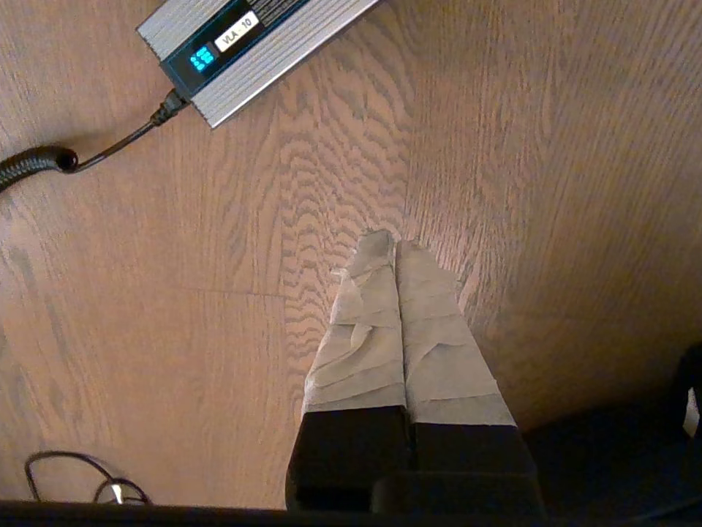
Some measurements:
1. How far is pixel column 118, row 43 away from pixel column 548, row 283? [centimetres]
52.1cm
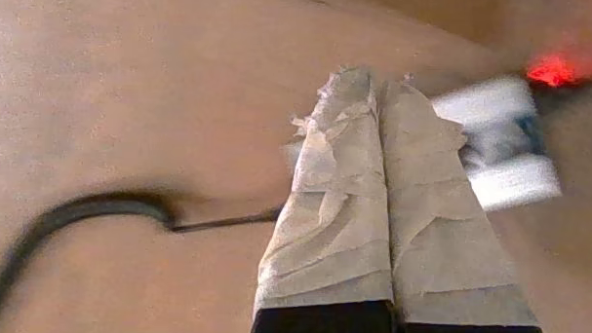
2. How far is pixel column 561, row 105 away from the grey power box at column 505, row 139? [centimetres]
7.4cm
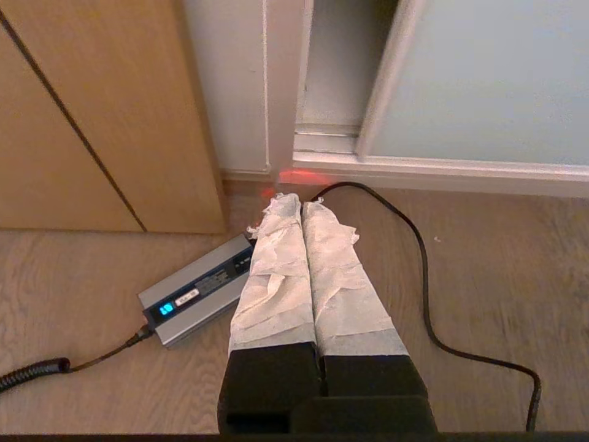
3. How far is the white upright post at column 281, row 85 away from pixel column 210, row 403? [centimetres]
52.8cm
